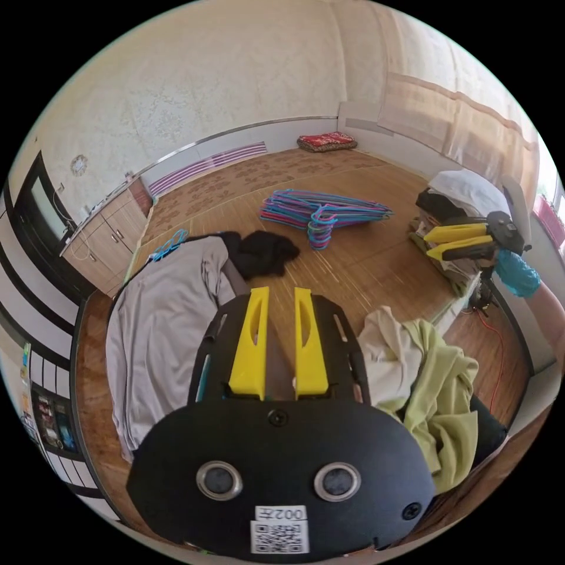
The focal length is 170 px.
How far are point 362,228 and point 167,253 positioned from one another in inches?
30.26

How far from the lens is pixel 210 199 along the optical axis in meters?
0.901

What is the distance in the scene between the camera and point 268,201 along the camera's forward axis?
60.4 cm

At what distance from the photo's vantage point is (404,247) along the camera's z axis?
1.598ft

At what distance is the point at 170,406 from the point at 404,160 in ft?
6.599

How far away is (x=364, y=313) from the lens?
377 millimetres

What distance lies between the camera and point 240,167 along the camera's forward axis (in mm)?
1234

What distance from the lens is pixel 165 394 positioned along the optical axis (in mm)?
268

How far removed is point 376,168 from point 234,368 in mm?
1464

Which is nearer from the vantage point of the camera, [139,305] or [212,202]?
[139,305]

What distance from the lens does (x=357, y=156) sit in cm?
112.9

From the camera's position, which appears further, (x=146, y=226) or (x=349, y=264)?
(x=146, y=226)

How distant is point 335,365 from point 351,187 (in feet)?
3.177

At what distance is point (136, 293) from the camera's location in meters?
0.444

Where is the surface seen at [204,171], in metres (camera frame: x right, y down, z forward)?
(-0.785, -1.121, 1.277)

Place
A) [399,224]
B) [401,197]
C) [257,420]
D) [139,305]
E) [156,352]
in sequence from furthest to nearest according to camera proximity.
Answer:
[401,197], [399,224], [139,305], [156,352], [257,420]

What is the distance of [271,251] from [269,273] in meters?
0.064

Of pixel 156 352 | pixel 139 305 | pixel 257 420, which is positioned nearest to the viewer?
pixel 257 420

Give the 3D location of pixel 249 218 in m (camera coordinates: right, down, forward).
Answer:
(-0.155, -0.296, 0.678)

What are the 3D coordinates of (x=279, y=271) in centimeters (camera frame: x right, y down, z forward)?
(-1.6, -4.3, 47.3)

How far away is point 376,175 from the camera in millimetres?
869

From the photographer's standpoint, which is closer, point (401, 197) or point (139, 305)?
point (139, 305)

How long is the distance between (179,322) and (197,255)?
0.730 ft
